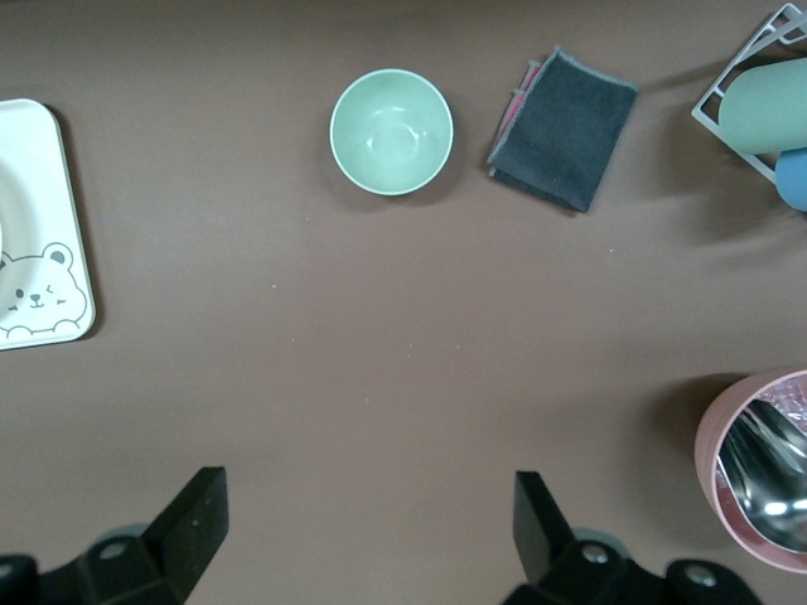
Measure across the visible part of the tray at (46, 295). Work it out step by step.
Actual span ~ 26.0 cm
Edges: (47, 110), (47, 343)
Apparent span = 343 - 110 = 233 px
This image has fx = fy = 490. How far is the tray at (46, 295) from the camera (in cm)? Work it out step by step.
Depth = focal length * actual span / apparent span = 490 * 26.0 / 233 = 54.7 cm
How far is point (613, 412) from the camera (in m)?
0.55
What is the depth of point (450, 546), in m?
0.56
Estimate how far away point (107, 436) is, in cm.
56.9
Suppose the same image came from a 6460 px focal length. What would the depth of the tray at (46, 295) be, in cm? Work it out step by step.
Depth = focal length * actual span / apparent span = 6460 * 26.0 / 233 = 720.9 cm
